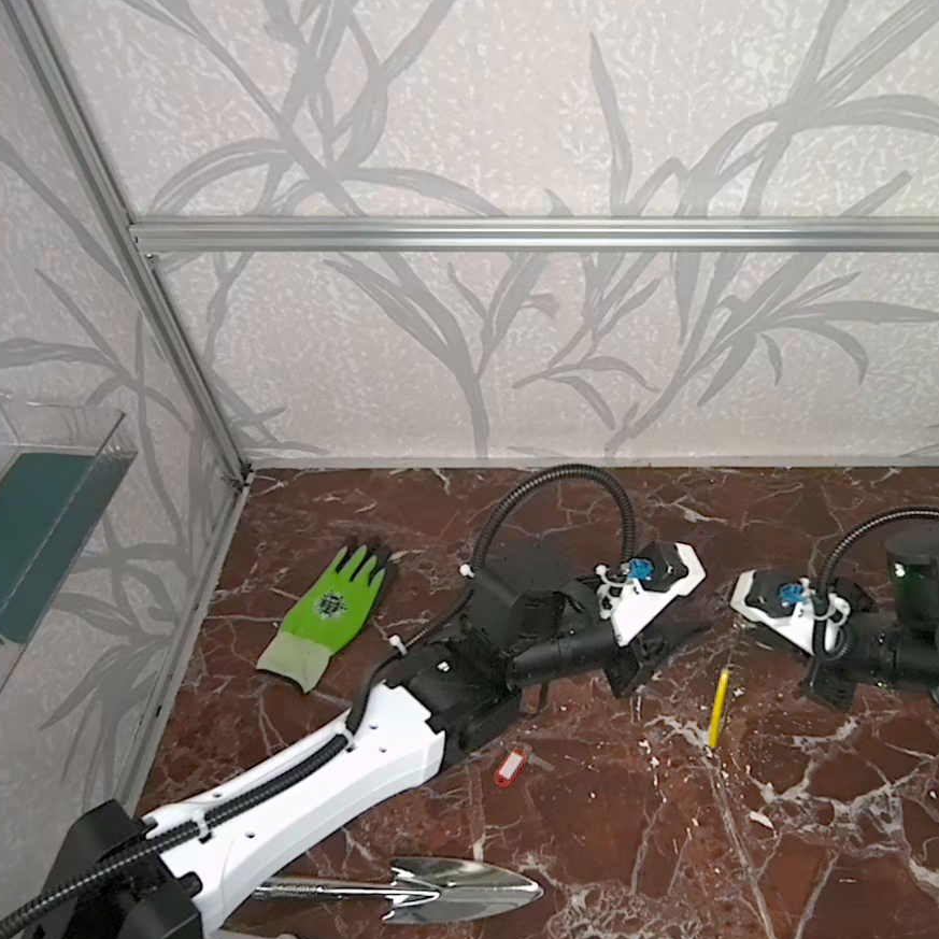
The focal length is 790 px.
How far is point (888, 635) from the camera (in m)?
0.608
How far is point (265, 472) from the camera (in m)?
1.239
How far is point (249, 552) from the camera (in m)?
1.138
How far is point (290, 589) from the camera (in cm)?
109.5
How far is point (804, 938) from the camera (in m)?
0.809
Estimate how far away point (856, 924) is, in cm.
82.5
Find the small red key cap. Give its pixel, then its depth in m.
(516, 762), 0.926 m
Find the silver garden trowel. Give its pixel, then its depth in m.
(416, 891), 0.837 m
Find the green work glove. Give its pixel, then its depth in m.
(331, 613), 1.048 m
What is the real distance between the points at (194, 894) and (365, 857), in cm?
47.2
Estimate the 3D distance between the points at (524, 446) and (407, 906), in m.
0.686
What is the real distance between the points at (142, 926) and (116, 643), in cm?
68.0
